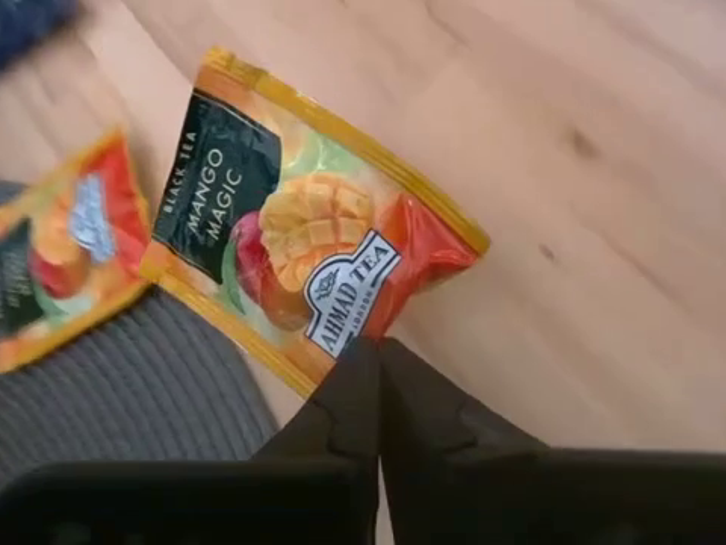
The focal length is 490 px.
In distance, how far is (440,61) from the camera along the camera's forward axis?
0.145 meters

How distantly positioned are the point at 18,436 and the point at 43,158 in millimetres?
106

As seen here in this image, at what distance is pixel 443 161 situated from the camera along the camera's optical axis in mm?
139

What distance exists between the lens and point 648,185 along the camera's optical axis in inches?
4.85

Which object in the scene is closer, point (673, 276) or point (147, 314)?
point (673, 276)

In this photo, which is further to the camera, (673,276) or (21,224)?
(21,224)

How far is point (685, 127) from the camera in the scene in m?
0.123

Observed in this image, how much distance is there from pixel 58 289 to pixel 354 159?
0.120m

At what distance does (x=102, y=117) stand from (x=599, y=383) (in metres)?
0.187

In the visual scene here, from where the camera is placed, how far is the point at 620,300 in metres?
0.121

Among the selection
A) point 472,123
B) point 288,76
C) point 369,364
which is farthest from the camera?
point 288,76

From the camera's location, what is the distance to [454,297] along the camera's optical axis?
0.131m

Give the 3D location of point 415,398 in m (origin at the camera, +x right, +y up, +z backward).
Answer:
(0.008, -0.020, -0.076)

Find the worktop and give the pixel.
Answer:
(636, 227)

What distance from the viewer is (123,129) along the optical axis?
0.167 meters

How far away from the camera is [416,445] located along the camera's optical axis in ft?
0.233

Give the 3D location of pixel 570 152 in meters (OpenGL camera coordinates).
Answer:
(0.053, 0.031, -0.130)

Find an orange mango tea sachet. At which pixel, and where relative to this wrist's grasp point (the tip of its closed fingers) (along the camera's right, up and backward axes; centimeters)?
(303, 247), offset (-1.7, 2.5, -0.7)

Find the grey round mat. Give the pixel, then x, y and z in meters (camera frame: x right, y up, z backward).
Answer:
[93, 407], at (-0.090, -0.045, -0.156)

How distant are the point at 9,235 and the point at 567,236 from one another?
0.193 m
